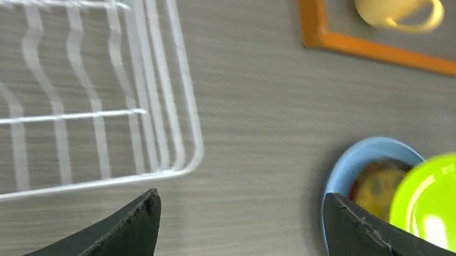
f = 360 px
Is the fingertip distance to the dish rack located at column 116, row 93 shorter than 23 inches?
Yes.
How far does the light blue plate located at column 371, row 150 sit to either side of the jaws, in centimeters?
Right 14.8 centimeters.
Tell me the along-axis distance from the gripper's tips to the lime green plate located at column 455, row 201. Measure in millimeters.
Around 118 millimeters.
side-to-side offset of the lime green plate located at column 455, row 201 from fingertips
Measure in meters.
Right 0.216 meters.
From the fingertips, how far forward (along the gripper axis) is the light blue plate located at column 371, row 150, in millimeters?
Around 200 millimeters.
